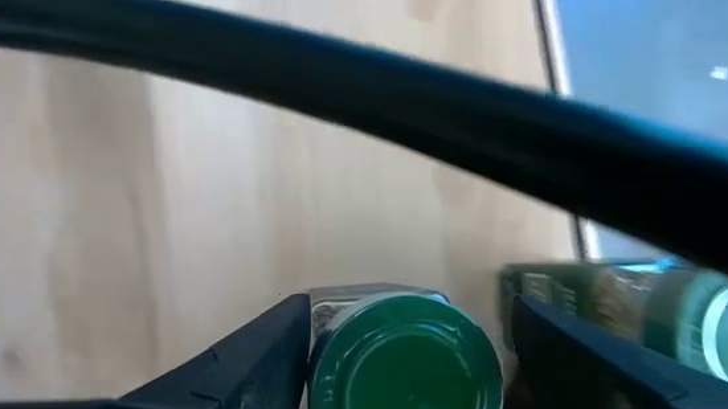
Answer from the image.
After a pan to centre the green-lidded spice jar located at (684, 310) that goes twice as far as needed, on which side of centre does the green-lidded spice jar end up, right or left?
Left

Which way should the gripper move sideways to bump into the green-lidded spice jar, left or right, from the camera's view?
Right

